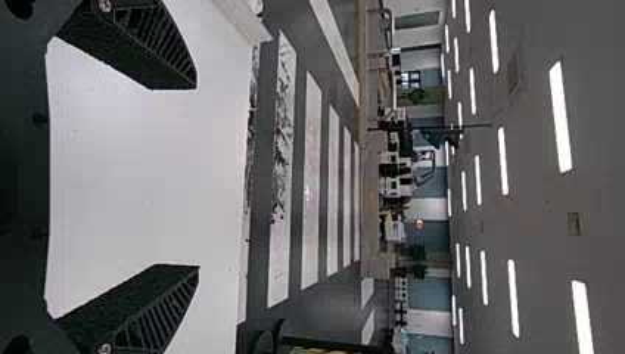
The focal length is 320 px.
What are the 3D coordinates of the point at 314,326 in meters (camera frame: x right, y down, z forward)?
(-0.030, 1.612, 3.402)

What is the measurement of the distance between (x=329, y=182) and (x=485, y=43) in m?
5.331

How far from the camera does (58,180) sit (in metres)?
0.282

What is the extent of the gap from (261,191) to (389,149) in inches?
287.67

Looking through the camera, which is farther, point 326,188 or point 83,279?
point 326,188

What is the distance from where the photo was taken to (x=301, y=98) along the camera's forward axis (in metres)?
3.179

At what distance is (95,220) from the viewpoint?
1.023 feet

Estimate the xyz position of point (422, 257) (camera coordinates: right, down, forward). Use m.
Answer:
(4.253, 3.323, 12.978)

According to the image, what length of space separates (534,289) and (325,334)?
308.1cm

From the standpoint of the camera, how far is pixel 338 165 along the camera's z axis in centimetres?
468.8

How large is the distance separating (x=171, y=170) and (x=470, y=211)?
9736 mm

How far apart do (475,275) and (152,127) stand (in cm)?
974.1

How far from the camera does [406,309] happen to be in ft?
41.672

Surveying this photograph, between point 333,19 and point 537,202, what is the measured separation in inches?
150.99

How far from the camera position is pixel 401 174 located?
9447 mm

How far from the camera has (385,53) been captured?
7.168m

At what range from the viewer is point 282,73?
2.744m

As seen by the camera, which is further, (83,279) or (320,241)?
(320,241)

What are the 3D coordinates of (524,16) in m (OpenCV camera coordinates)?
(3.040, -2.338, 4.671)

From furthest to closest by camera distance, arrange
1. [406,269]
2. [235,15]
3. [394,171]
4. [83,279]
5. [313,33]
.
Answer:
[406,269]
[394,171]
[313,33]
[235,15]
[83,279]

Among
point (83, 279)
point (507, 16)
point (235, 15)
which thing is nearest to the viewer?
point (83, 279)

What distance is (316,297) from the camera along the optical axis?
3.469 metres

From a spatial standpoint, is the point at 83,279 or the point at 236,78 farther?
the point at 236,78
